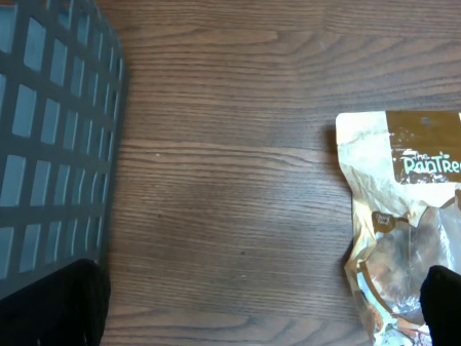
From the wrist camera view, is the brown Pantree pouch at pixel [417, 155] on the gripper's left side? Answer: No.
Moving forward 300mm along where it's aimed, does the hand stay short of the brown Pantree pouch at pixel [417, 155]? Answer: No.
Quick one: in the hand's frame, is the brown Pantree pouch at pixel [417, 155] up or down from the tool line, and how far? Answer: Down: 43mm.
